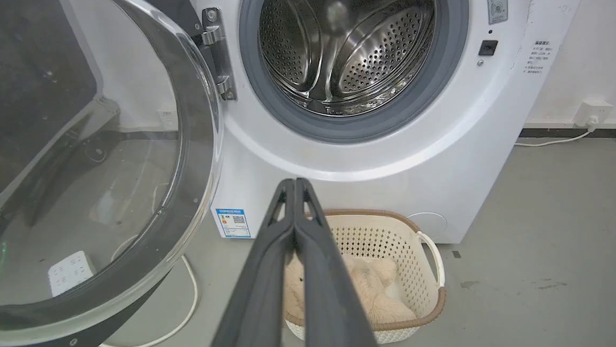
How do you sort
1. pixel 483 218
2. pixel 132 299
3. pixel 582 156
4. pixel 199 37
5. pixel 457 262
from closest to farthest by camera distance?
1. pixel 132 299
2. pixel 199 37
3. pixel 457 262
4. pixel 483 218
5. pixel 582 156

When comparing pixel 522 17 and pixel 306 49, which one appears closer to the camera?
pixel 522 17

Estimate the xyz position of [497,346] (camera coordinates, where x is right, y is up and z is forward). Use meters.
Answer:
(0.380, -0.344, 0.486)

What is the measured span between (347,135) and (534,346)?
1.850 ft

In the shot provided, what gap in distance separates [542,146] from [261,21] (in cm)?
114.3

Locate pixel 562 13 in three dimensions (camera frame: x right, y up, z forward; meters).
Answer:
(0.345, 0.218, 0.343)

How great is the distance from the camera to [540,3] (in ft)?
1.113

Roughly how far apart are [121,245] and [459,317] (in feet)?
2.096

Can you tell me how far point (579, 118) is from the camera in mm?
962

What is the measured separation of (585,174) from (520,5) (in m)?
0.862

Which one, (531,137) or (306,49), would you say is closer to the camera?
(306,49)

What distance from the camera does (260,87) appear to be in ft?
1.461

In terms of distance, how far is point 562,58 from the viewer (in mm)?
857

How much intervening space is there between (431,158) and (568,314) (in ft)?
1.568

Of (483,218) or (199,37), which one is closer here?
(199,37)

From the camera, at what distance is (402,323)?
1.339 feet

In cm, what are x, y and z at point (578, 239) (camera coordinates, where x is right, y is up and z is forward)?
(73.5, -17.9, 66.7)

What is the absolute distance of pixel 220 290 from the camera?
0.584 metres

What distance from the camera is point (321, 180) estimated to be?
526 mm

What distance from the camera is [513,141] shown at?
46.0cm

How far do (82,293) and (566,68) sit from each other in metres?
1.368

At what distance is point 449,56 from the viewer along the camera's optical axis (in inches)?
15.82

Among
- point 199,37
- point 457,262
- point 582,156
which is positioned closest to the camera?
point 199,37
